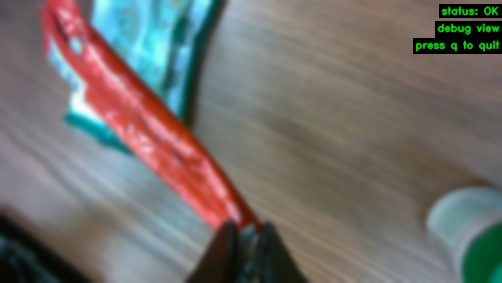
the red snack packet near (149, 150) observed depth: 0.117 m
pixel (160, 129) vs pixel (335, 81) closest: pixel (160, 129)
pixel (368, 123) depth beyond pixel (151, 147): 0.090 m
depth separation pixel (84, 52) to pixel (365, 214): 0.093 m
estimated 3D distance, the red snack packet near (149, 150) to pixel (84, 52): 0.058 m
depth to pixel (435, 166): 0.195 m
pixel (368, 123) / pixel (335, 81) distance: 0.043 m
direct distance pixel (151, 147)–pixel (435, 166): 0.206 m
